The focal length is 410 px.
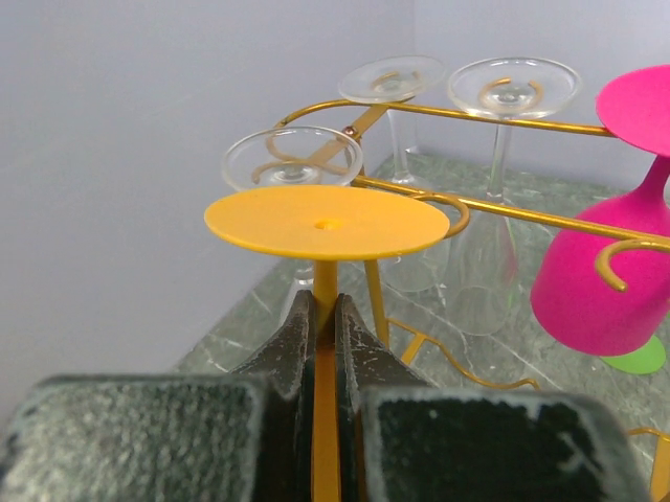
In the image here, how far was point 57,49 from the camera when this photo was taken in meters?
0.34

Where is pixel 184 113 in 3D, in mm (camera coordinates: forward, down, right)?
(452, -156, -165)

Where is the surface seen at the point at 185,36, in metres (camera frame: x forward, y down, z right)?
(0.424, -0.228, -0.155)

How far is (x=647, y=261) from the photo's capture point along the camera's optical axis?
22.7 cm

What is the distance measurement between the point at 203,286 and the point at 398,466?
55.7cm

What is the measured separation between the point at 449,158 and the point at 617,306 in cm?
64.4

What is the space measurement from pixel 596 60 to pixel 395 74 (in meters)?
0.56

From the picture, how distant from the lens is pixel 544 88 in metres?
0.22

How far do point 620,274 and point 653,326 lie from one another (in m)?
0.06

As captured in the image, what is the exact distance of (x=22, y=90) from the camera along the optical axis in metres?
0.33

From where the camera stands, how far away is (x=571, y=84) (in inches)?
8.44

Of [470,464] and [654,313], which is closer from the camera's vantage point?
[470,464]

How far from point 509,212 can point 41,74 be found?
0.38m

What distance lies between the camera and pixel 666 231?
0.22 metres

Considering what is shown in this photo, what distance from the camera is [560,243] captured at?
0.879ft

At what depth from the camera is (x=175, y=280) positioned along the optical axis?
51.7 centimetres

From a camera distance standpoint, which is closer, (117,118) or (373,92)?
(373,92)

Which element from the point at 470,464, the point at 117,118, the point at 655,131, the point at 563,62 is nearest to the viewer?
the point at 470,464

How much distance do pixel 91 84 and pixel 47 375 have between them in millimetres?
291

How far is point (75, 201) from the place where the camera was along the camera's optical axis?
0.39 m

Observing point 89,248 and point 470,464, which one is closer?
point 470,464

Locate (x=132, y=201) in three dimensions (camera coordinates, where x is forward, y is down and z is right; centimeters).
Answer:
(43.5, -5.6, -21.5)

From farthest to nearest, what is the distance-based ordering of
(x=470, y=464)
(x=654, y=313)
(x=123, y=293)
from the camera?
(x=123, y=293)
(x=654, y=313)
(x=470, y=464)
